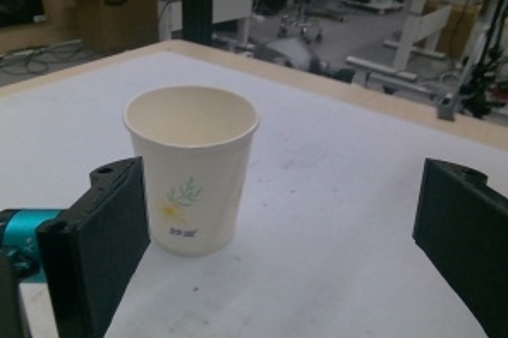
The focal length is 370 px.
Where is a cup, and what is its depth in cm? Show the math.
Location: (191, 124)
Edge pixels: (163, 246), (197, 87)
Apparent size = √((197 - 163)² + (246 - 87)²) = 163 px
Real size ≈ 9.6 cm
Depth = focal length × real size / apparent size = 370 × 9.6 / 163 = 21.8 cm
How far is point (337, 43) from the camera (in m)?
3.075
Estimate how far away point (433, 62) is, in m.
2.807
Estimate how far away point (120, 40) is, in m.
2.399
